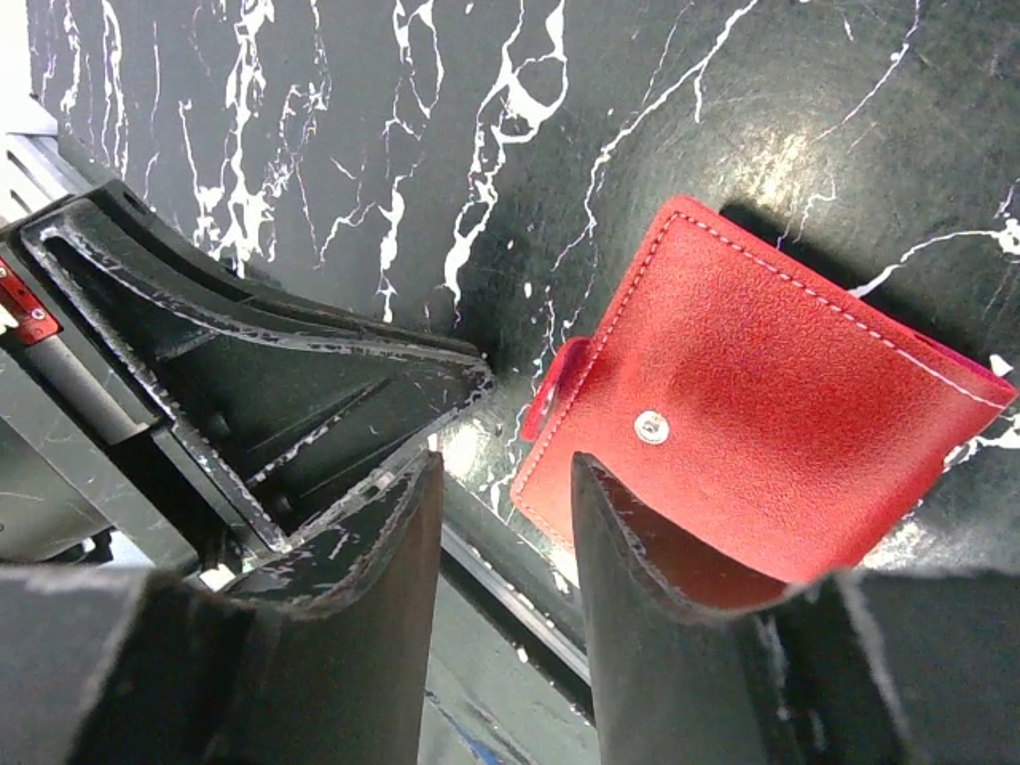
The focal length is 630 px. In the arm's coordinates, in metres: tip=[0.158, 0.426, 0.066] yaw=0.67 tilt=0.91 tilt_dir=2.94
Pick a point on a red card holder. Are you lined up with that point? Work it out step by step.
Red card holder: pixel (762, 407)
Spot straight below the gripper: (581, 440)
Error right in the picture ~ 0.048 m
Error up in the picture ~ 0.017 m
Picture right, in the arm's axes = (cos(yaw), sin(yaw)) = (cos(0.67), sin(0.67)) = (0.784, 0.621)
Picture up, in the arm's axes = (-sin(yaw), cos(yaw)) = (-0.621, 0.784)
Move = error right * picture right + error up * picture up = 0.048 * (0.784, 0.621) + 0.017 * (-0.621, 0.784) = (0.027, 0.043) m
Target = tip + move = (0.158, 0.426) + (0.027, 0.043) = (0.185, 0.469) m
Distance to move = sqrt(0.027**2 + 0.043**2) = 0.051 m
Lined up (within 0.02 m)? 0.051 >= 0.02, so no
